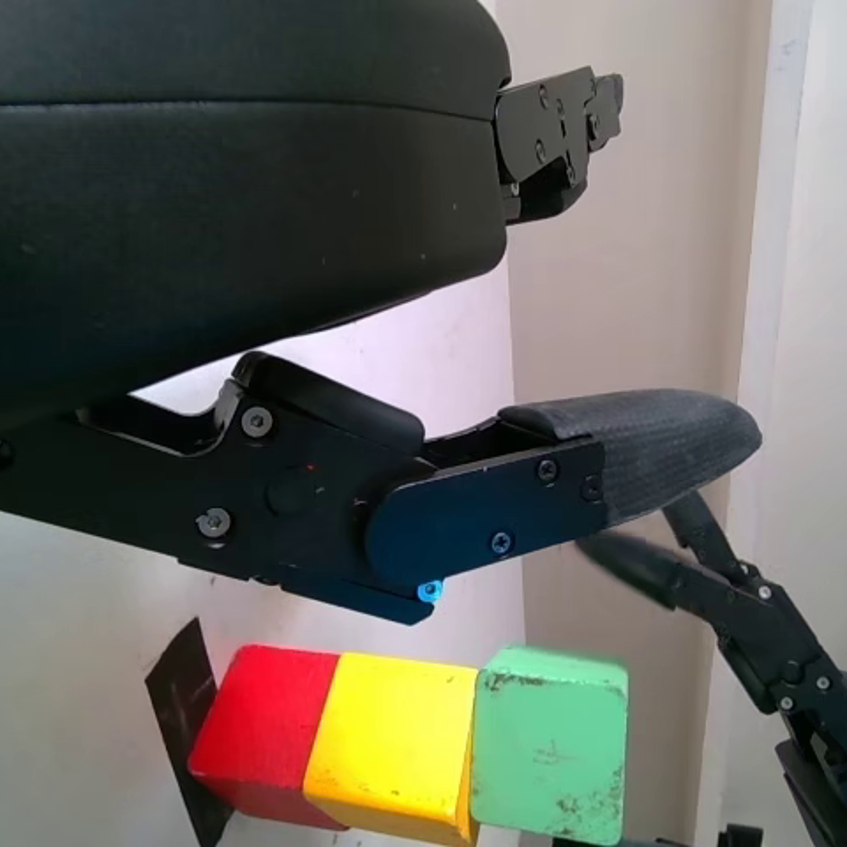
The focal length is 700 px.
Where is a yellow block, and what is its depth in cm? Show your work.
Location: (390, 757)
Edges: (316, 738), (470, 757)
Span in the image = sqrt((470 - 316)^2 + (757 - 738)^2) = 155 px
True span: about 5.1 cm
Distance = focal length * true span / span in the image = 700 * 5.1 / 155 = 23.0 cm
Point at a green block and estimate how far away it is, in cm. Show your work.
Location: (551, 710)
Edges: (473, 741), (625, 749)
Span in the image = sqrt((625 - 473)^2 + (749 - 741)^2) = 152 px
True span: about 4.7 cm
Distance = focal length * true span / span in the image = 700 * 4.7 / 152 = 21.6 cm
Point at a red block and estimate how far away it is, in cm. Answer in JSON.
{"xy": [249, 754], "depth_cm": 22.7}
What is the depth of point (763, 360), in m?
0.775
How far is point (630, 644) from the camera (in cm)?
110.4
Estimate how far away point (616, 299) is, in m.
0.915
